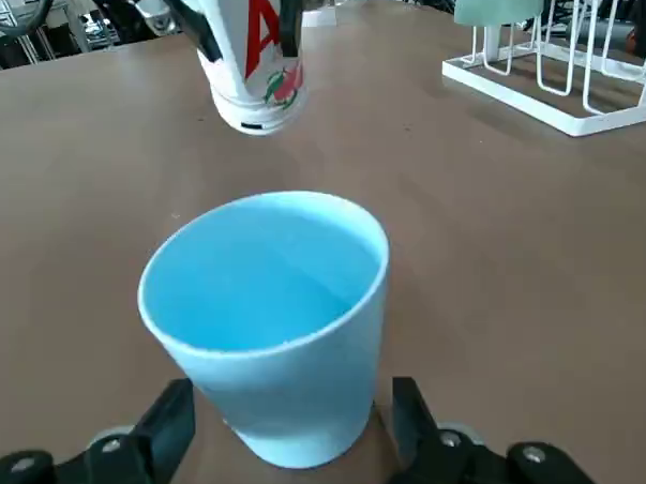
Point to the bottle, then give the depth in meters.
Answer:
[250,59], 0.185 meters

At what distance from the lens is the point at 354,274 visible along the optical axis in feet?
0.514

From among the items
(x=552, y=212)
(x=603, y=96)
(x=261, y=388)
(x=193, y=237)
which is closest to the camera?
(x=261, y=388)

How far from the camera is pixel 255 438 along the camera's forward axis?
0.146 meters

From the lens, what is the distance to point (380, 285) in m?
0.122

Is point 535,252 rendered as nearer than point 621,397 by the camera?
No

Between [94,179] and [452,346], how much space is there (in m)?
0.371

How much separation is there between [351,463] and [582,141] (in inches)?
12.06

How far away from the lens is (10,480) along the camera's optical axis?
89mm

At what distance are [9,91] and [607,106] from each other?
39.12 inches

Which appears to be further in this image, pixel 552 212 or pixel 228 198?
pixel 228 198

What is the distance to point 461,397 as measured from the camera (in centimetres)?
17.0

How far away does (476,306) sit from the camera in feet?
0.682

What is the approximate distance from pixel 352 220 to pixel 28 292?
0.794 ft

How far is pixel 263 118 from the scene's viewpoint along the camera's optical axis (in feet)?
0.701

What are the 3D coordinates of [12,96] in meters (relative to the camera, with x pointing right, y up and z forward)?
(-0.583, 0.273, 0.766)

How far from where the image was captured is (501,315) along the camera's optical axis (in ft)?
0.661

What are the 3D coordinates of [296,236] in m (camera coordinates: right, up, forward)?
(-0.010, 0.002, 0.161)
